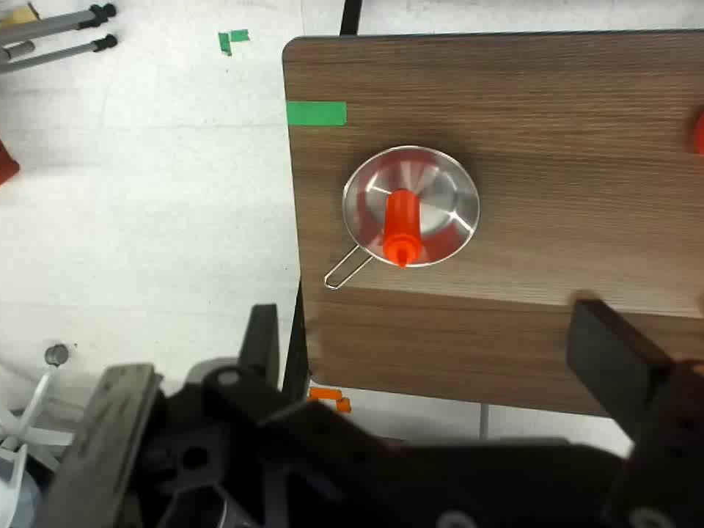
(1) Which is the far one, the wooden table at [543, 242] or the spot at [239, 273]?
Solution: the spot at [239, 273]
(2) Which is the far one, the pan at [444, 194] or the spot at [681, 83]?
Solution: the pan at [444, 194]
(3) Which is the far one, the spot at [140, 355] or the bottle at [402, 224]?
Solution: the spot at [140, 355]
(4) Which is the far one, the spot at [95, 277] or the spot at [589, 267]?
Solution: the spot at [95, 277]
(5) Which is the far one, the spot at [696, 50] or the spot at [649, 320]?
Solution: the spot at [649, 320]
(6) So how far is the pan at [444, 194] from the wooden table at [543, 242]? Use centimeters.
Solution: 11.8 cm
